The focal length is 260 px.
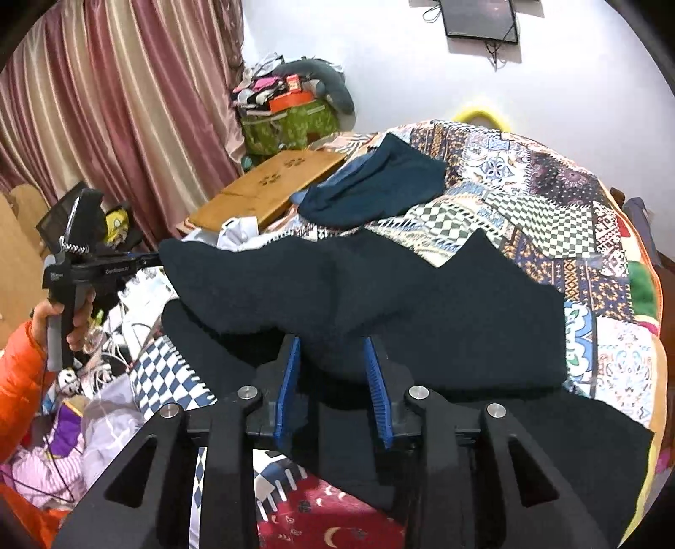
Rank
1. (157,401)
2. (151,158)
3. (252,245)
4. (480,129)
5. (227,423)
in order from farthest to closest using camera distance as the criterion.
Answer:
(151,158), (480,129), (252,245), (157,401), (227,423)

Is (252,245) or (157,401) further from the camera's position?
(252,245)

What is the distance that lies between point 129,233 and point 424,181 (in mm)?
1390

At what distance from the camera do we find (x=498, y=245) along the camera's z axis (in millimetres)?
346

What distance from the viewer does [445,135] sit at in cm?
65.5

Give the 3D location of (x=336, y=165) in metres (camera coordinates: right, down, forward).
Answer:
(0.024, -0.388, 0.827)

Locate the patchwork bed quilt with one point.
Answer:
[549, 199]

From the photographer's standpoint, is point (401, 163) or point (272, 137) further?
point (272, 137)

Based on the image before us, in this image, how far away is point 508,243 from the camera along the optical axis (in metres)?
0.345

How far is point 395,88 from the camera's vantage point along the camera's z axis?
4.181 feet

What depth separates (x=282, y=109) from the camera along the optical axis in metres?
1.341

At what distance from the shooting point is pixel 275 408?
7.2cm

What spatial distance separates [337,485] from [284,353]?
91mm

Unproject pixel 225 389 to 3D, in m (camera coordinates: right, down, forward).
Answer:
(-0.081, 0.085, 0.178)

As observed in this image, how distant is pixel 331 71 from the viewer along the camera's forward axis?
4.189ft

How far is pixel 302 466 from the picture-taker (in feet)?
0.415

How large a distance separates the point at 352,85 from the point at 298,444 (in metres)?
1.901

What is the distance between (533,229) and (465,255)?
251 mm

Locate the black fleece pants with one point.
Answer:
[422,304]
